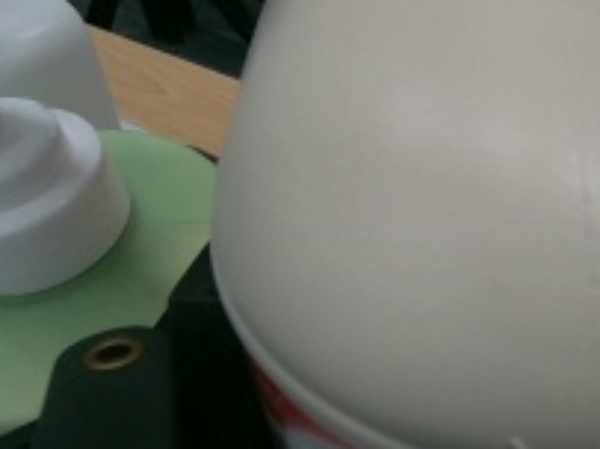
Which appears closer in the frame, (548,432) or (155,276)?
(548,432)

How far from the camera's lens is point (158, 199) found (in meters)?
0.161

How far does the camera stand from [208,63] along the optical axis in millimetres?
1578

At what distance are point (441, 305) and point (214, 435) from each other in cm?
4.0

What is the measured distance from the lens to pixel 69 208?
0.143 m

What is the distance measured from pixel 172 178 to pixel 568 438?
0.129 metres

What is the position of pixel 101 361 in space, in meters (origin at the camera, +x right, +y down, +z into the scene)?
(-0.021, 0.015, 0.077)

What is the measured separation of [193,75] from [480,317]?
0.502m

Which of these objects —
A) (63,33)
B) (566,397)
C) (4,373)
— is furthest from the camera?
(63,33)

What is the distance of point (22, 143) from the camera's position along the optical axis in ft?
0.467

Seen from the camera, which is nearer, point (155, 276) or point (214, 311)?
point (214, 311)

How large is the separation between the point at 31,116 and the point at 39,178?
15 millimetres

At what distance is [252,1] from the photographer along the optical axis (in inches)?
65.83

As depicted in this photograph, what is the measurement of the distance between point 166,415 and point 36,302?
9.4 cm

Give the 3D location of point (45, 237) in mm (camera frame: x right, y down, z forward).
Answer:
(-51, 2, 143)

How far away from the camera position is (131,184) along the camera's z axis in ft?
0.539

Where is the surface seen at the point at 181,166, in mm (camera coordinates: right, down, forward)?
(-28, -15, 167)

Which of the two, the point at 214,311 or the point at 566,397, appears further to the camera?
the point at 214,311

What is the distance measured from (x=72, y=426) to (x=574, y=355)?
0.155 feet

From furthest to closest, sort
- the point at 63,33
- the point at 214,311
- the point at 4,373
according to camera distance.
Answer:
the point at 63,33 > the point at 4,373 > the point at 214,311

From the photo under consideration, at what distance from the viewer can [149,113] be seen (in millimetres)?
500

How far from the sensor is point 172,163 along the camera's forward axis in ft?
0.552

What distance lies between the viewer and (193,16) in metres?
1.663
